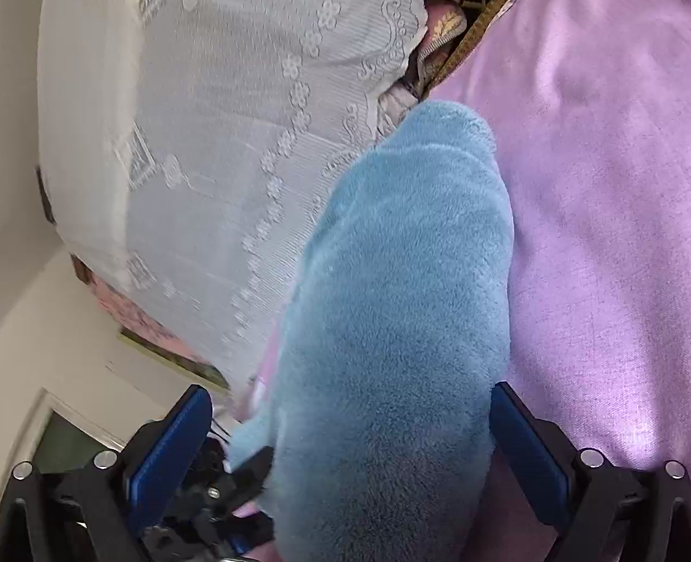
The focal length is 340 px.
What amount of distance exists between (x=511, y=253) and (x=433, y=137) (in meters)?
0.080

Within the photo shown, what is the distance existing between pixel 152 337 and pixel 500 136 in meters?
1.927

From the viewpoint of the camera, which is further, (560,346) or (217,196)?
(217,196)

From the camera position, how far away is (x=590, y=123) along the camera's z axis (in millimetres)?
130

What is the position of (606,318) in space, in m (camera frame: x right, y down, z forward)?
(0.090, 0.012, 0.092)

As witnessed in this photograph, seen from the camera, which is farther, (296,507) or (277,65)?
(277,65)

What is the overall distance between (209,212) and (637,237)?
844mm

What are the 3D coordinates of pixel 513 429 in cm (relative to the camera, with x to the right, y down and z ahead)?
(5.2, 4.6, 8.9)

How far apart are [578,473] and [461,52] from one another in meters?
0.517

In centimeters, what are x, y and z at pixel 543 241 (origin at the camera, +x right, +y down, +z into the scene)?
(9.5, -2.0, 14.4)

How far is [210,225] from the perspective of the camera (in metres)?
0.814

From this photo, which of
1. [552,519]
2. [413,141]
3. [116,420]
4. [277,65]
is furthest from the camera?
[116,420]

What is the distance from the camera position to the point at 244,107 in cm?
58.9

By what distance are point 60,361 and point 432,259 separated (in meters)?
2.211

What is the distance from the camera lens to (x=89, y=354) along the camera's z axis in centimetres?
156.8

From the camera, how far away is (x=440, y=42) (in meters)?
0.410

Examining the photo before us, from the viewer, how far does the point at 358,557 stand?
0.085m

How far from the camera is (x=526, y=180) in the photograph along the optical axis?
0.176 meters

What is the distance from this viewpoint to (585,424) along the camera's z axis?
0.083 m

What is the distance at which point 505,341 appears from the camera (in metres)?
0.126

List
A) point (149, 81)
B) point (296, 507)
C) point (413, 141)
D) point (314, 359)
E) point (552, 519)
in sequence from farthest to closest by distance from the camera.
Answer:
point (149, 81) > point (413, 141) > point (314, 359) > point (296, 507) > point (552, 519)

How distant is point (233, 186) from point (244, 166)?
0.063m

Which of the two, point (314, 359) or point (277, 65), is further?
point (277, 65)
